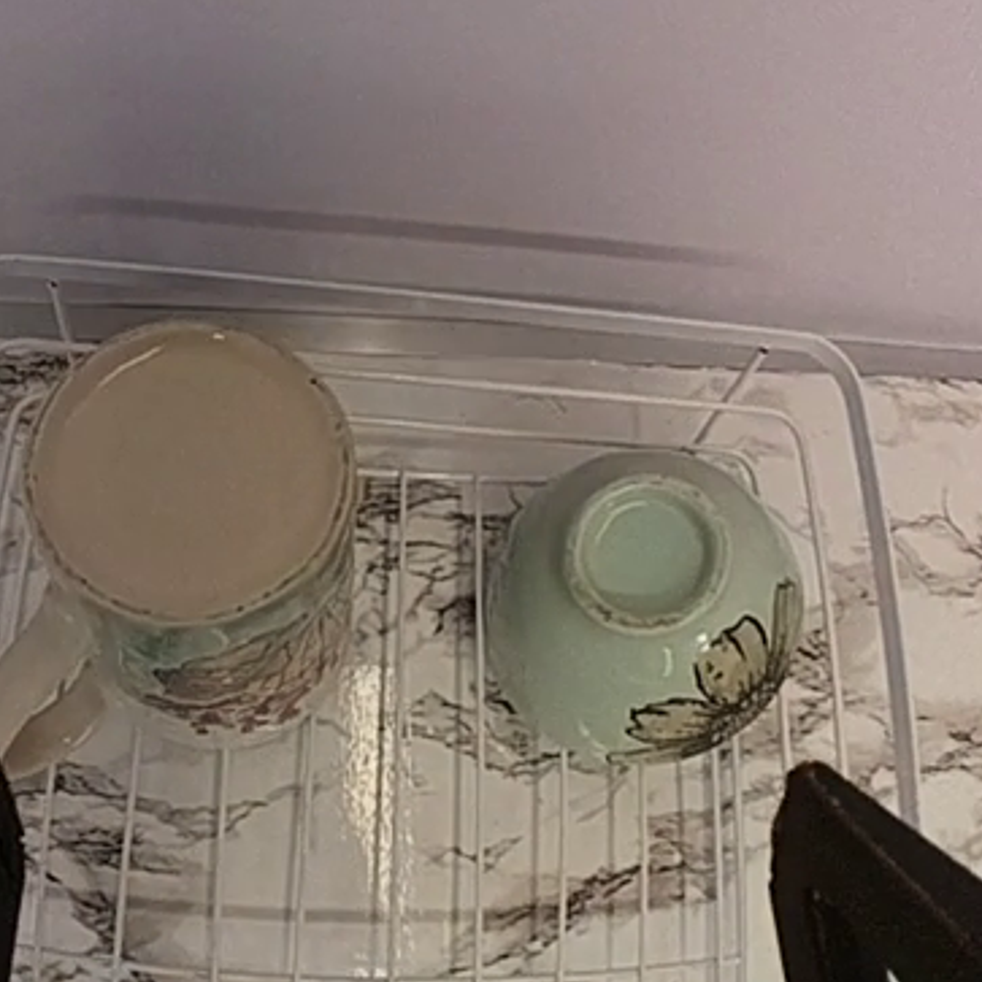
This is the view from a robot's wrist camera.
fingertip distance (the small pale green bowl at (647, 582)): 7.6 in
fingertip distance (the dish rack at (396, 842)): 9.6 in
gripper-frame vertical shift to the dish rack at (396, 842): 7.9 in down
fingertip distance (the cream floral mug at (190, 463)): 4.5 in
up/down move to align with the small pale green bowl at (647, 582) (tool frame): 3.5 in down
